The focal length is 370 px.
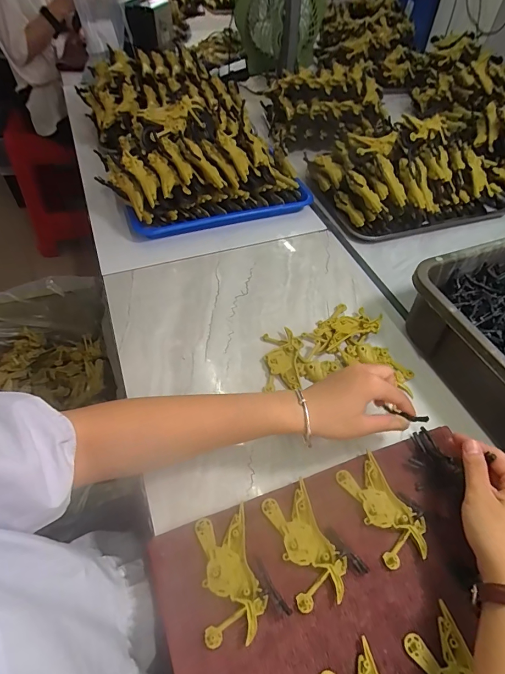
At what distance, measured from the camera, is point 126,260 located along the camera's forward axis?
602 mm

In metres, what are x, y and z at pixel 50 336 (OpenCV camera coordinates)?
(-0.416, -0.001, 0.779)

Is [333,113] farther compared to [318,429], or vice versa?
[333,113]

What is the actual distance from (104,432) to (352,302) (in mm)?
391

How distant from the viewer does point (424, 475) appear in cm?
38.7

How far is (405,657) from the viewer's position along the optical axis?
294 millimetres

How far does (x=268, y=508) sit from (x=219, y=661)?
0.402ft

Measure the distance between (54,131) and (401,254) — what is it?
4.477ft

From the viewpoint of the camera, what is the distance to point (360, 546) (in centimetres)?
34.4

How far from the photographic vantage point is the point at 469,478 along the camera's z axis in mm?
325

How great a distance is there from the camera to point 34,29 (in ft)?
3.85

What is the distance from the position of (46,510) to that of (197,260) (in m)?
0.44

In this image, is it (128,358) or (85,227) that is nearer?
(128,358)

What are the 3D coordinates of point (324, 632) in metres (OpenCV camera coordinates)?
(0.060, 0.244, 0.300)

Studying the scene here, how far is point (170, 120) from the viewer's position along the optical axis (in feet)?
2.02

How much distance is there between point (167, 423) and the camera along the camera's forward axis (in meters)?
0.34

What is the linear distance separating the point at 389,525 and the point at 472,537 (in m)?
0.08

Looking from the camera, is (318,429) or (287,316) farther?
(287,316)

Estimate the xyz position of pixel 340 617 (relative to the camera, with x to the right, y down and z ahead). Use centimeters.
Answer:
(7.5, 23.6, 30.6)

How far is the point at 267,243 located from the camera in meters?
0.66

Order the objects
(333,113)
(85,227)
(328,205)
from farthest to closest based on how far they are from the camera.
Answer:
(85,227) > (333,113) > (328,205)

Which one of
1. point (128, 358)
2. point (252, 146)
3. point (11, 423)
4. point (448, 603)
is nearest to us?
point (11, 423)

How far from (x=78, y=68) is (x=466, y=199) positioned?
1.09 m
